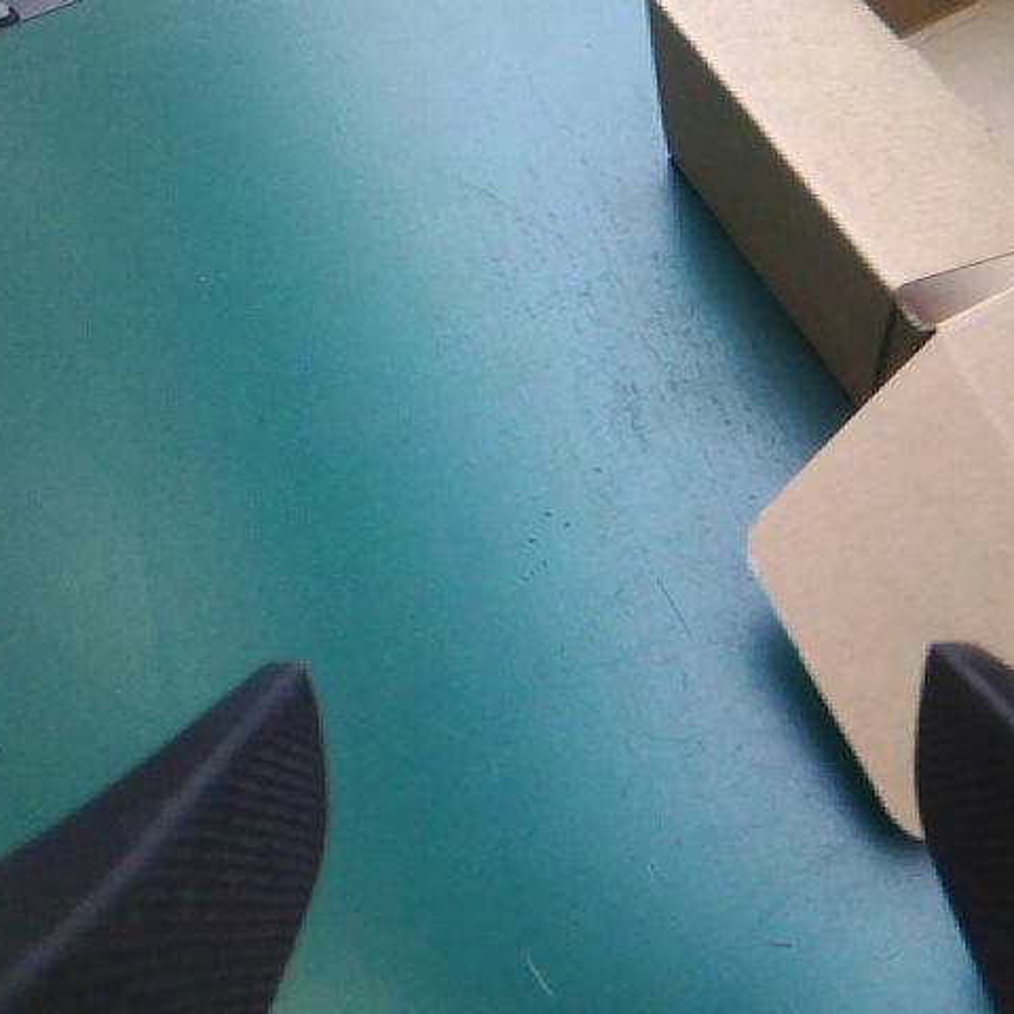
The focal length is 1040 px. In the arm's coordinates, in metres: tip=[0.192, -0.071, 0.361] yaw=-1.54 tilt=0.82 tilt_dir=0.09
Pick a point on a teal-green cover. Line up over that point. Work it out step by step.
Teal-green cover: at (366, 423)
Where the gripper would land: (672, 888)
Offset right in the picture ≈ -0.130 m
Offset up in the picture ≈ 0.202 m
Picture right, in the arm's axes = (cos(yaw), sin(yaw)) = (cos(-1.54), sin(-1.54)) = (0.031, -1.000)
Picture up, in the arm's axes = (-sin(yaw), cos(yaw)) = (1.000, 0.031)
Move = offset right × picture right + offset up × picture up = -0.130 × (0.031, -1.000) + 0.202 × (1.000, 0.031) = (0.198, 0.136) m
Goal = tip + move = (0.192, -0.071) + (0.198, 0.136) = (0.390, 0.065) m
Length of the move = √(0.198² + 0.136²) = 0.240 m
Lined up before the move (within 0.02 m)? 0.240 ≥ 0.02, so no
